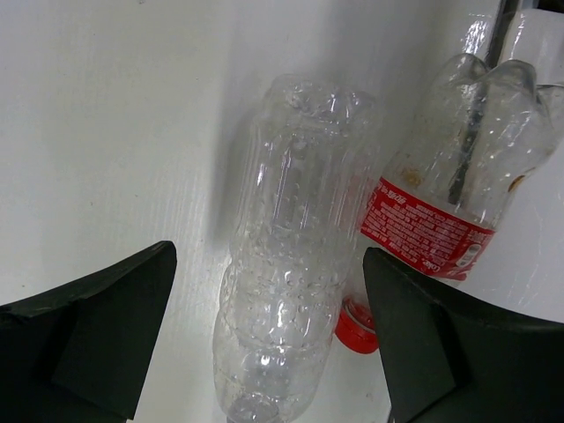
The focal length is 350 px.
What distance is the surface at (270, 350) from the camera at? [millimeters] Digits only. 187
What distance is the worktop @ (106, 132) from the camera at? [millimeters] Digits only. 207
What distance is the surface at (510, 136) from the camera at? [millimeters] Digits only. 140
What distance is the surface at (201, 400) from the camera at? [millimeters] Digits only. 234
